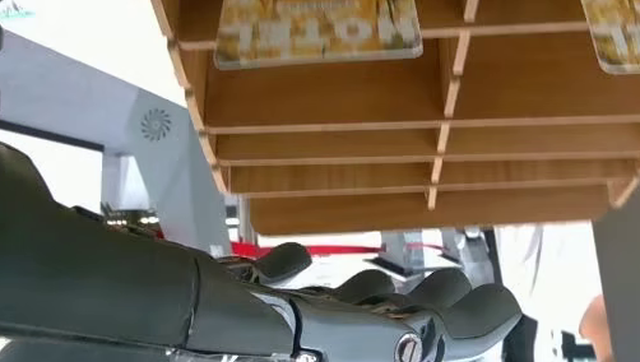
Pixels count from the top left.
[request] Which of pixel column 546, row 358 and the room key cards at pixel column 320, row 15 is at the front, depth-wise?
[reply] The room key cards at pixel column 320, row 15.
[request] Quick sanity check: pixel column 196, row 19 more than 9.2 centimetres out from the camera? (Y/N)
[reply] Y.
[request] Which is closer to the camera if you compare pixel column 28, row 26 and pixel column 250, row 93?
[reply] Pixel column 250, row 93.
[request] So how far away from us is pixel column 455, row 5 in this picture?
[reply] ~18.3 centimetres.
[request] Okay, pixel column 508, row 177 versus pixel column 632, row 335: which one's closer to the camera?
[reply] Pixel column 508, row 177.
[request] Can you estimate how far pixel column 28, row 26 is from the room key cards at pixel column 320, row 15?
[reply] ~20.9 centimetres.
[request] how far is it pixel column 250, row 93 to pixel column 455, row 5
[reply] ~9.3 centimetres.
[request] How far from pixel column 196, row 19 is pixel column 546, row 358?
[reply] ~213.7 centimetres.
